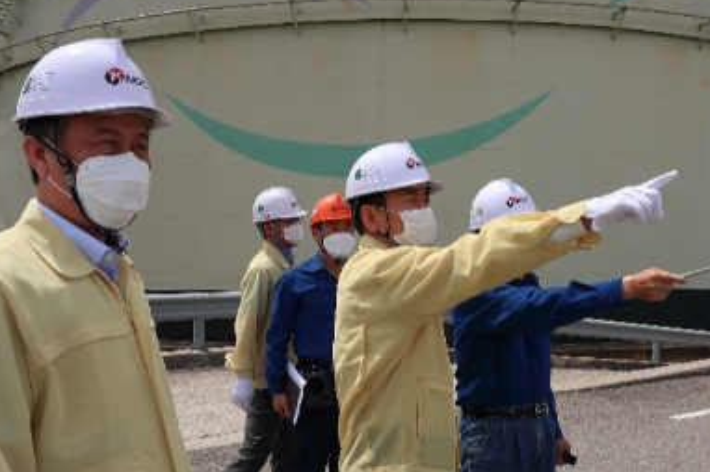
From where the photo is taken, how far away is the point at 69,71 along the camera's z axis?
2.12 meters

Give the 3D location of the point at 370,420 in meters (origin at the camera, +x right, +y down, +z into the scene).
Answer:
(0.06, 0.72, 3.18)

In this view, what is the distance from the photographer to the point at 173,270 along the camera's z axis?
18.6 metres

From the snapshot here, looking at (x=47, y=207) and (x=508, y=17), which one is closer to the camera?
(x=47, y=207)

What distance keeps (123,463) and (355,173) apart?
1.79m

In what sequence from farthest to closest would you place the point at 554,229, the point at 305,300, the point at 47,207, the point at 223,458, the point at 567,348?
the point at 567,348, the point at 223,458, the point at 305,300, the point at 554,229, the point at 47,207

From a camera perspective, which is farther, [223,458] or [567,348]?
[567,348]

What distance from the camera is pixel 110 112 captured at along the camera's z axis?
2.18 m

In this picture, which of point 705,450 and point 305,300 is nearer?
point 305,300

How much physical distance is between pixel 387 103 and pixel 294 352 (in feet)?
40.9

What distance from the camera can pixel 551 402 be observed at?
3.91 m

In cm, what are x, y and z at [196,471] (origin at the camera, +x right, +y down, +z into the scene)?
(-133, 197, 698)

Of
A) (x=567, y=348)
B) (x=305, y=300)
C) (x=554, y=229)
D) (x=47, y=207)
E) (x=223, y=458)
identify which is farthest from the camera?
(x=567, y=348)

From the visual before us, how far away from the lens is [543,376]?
144 inches

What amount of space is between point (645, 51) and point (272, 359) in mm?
15148

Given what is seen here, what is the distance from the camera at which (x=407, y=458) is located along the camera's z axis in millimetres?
3076

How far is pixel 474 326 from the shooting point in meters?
3.31

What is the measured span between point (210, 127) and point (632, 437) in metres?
12.6

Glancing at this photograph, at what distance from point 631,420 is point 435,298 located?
675 cm

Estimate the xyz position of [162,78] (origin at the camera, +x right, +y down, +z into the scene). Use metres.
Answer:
(-4.13, -3.37, 18.66)

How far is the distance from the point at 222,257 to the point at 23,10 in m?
8.48

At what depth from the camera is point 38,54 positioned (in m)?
20.8

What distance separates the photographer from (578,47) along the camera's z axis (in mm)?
17593
